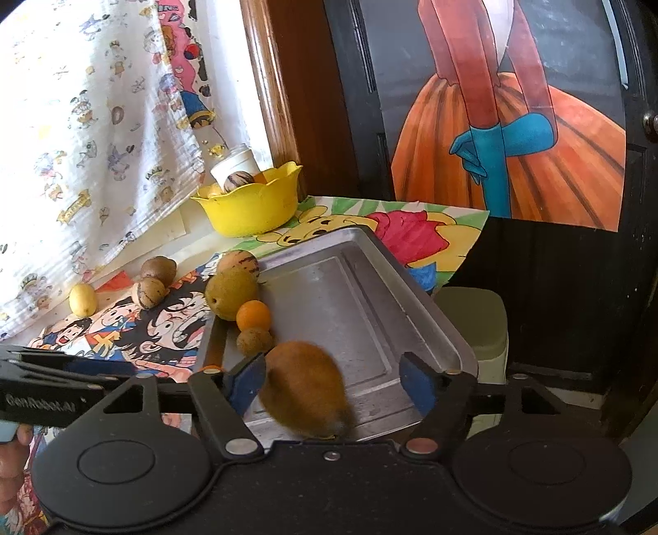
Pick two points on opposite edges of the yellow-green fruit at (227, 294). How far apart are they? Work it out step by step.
Actual span ≈ 5.4 cm
Opposite edges: (211, 310), (250, 273)
Span in the image = √((250 - 211)² + (310 - 273)²) = 54 px
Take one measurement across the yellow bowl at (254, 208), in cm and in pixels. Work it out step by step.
Actual span ≈ 16.6 cm
Opposite edges: (208, 217), (297, 191)
Span in the image = √((297 - 208)² + (217 - 191)²) = 93 px
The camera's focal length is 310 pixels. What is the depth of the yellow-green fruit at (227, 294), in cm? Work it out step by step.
Depth = focal length · actual span / span in the image = 310 · 5.4 / 54 = 31.0 cm
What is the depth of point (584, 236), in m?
0.543
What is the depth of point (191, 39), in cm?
46.1
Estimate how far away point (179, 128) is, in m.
0.493
